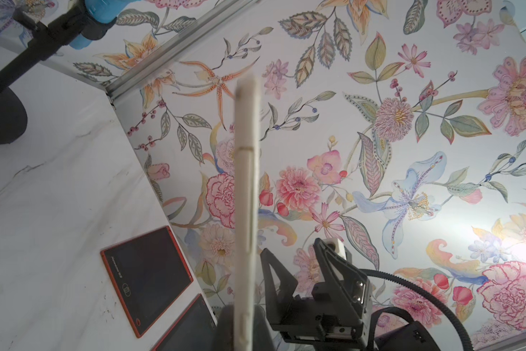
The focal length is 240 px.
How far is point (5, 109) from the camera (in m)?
0.336
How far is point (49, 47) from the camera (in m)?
0.288
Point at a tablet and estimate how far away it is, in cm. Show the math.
Position in the image: (145, 262)
Edges: (134, 237), (165, 309)
Apparent size = √((165 − 134)² + (309 − 237)²) = 78 px
True size ≈ 14.3 cm
Depth = focal length × true size / apparent size = 240 × 14.3 / 78 = 44.0 cm
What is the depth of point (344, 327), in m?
0.234
